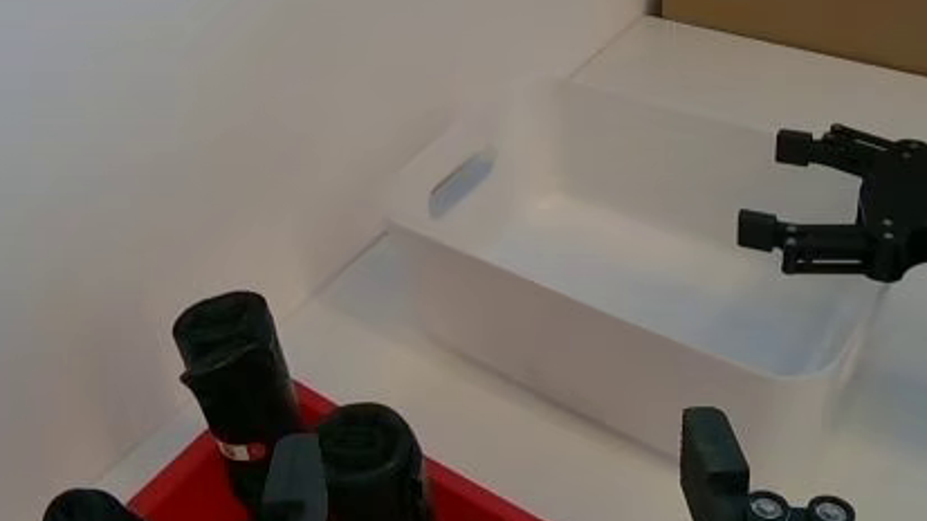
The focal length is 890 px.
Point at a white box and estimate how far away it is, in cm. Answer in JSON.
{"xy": [564, 227], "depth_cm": 69.9}
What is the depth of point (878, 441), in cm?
52.5
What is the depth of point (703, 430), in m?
0.165
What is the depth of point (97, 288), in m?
0.517
